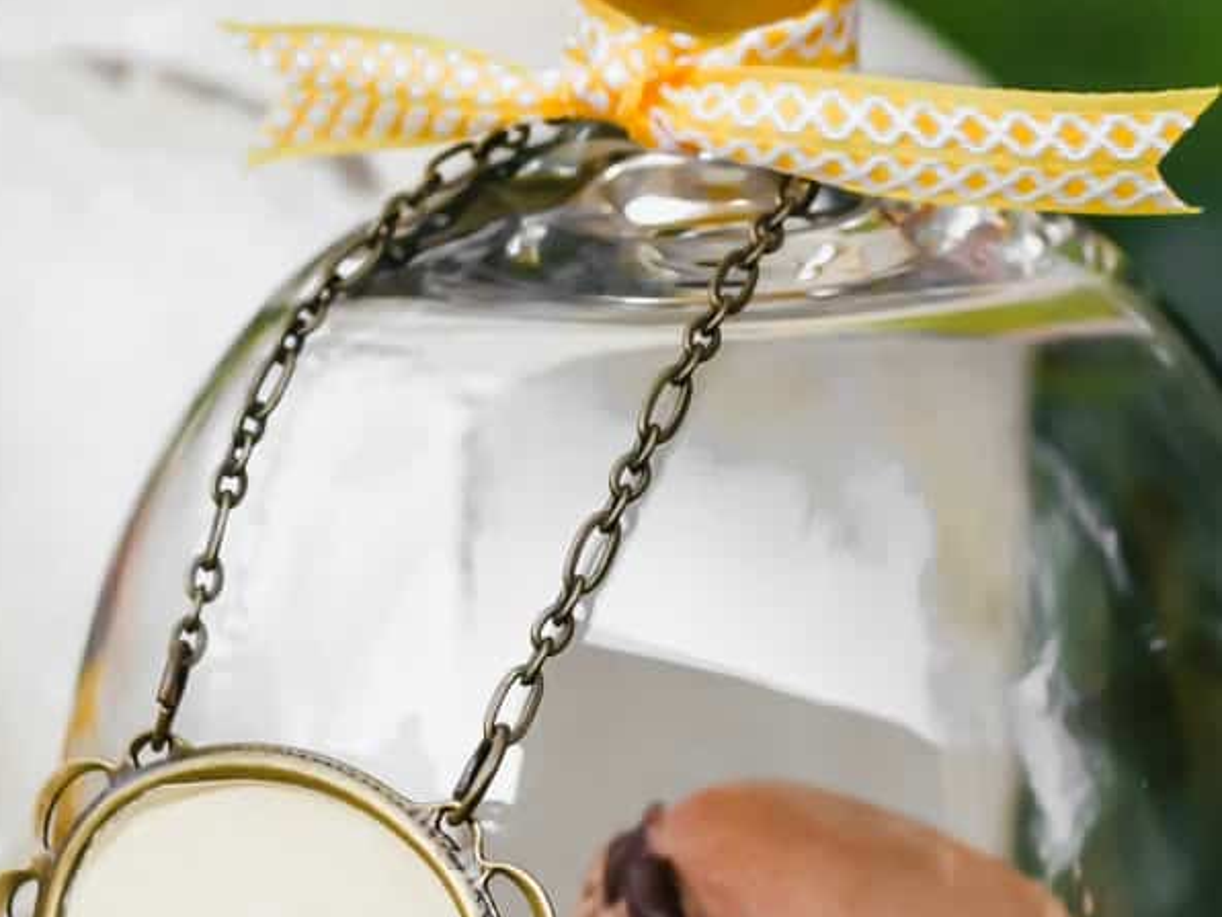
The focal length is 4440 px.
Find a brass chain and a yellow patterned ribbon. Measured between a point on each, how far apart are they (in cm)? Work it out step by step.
Brass chain: at (589, 536), depth ≈ 37.5 cm
Yellow patterned ribbon: at (732, 109), depth ≈ 36.4 cm
Offset in the image plane ≈ 3.6 cm
Depth offset = 37.5 − 36.4 = 1.1 cm
Distance = √(offset in the image plane² + depth offset²) = √(3.6² + 1.1²) = 3.8 cm
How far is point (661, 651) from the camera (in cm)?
38.0
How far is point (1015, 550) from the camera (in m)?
0.395
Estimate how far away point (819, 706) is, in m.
0.382
